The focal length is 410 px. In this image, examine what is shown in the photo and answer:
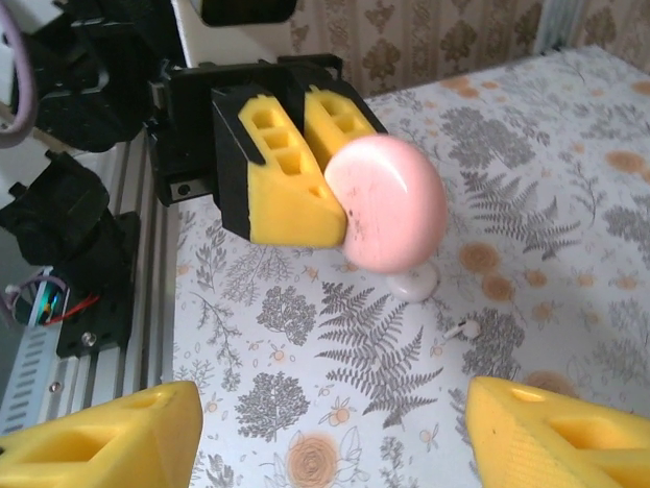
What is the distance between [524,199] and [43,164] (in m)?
0.496

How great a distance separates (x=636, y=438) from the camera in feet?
0.206

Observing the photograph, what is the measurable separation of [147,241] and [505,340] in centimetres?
41.9

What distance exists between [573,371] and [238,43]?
0.345 meters

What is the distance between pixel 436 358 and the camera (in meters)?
0.355

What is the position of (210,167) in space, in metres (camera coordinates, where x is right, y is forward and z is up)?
(-0.054, 0.193, 0.036)

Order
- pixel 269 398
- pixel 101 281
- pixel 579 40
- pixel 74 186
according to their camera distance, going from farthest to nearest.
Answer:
pixel 579 40 → pixel 101 281 → pixel 74 186 → pixel 269 398

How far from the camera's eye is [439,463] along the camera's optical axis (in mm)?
300

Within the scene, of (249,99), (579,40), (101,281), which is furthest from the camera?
(579,40)

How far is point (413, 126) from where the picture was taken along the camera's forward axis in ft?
1.931

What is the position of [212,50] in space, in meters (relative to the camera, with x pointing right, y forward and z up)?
(-0.048, 0.171, 0.082)

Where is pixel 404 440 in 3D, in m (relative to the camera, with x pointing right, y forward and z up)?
(0.062, 0.315, -0.153)

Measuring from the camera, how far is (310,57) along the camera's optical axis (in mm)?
206

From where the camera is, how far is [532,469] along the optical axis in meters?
0.065

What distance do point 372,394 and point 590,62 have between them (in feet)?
2.098

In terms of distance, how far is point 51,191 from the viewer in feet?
1.211

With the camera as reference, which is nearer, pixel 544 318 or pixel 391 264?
pixel 391 264

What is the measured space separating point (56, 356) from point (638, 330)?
0.547 m

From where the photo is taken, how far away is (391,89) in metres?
0.747

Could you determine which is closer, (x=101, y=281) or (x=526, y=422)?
(x=526, y=422)

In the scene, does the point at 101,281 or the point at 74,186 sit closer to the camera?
the point at 74,186

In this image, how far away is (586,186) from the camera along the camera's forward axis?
0.462 meters

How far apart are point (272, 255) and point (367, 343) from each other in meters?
0.153
